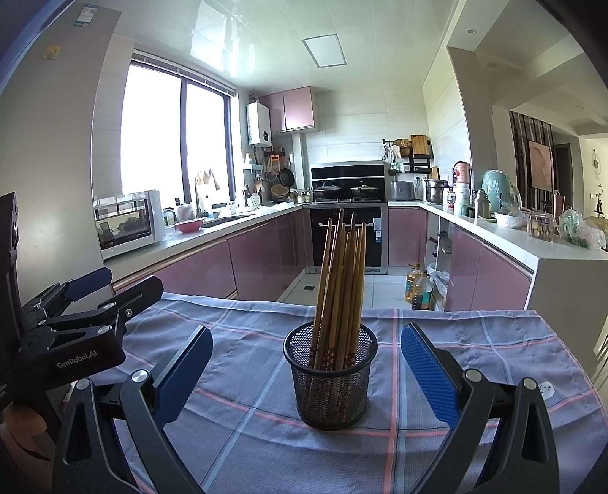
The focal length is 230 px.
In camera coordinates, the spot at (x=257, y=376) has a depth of 290 millimetres.
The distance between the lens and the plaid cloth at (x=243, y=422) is 213 millimetres.
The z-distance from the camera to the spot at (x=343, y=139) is 2578 millimetres.
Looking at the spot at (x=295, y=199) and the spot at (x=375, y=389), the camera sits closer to the spot at (x=375, y=389).
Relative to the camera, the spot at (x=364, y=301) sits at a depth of 1951 millimetres.
